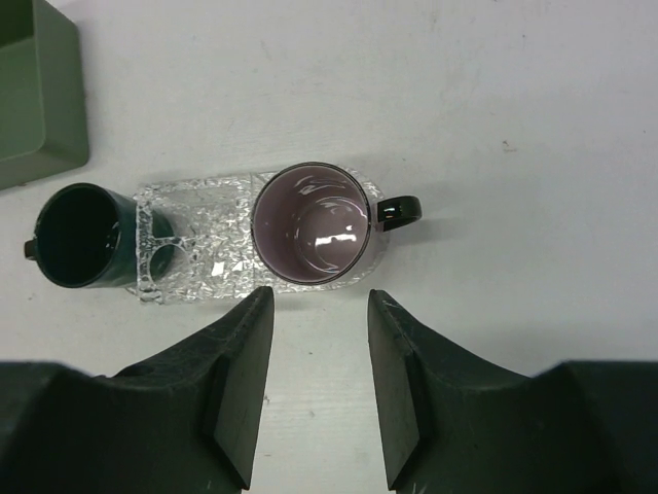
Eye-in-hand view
Which is the more distant of point x=24, y=379 and point x=572, y=184? point x=572, y=184
What's farther from the viewpoint: point x=34, y=202 or point x=615, y=121? point x=34, y=202
Depth of point x=381, y=131 from the viewer? Say it as you would aloud. thirty-seven centimetres
What's the depth to point x=512, y=284? Say it as you would aloud. thirty-three centimetres
Give an estimate of the distance between point x=615, y=121 and point x=34, y=202. Say it as you would aloud. fifty-nine centimetres
What's the z-distance of point x=107, y=348 from the camera? Say it as you would aloud. forty-one centimetres
how far point x=381, y=131 from point x=107, y=348
Say it as you would aloud. thirty-five centimetres
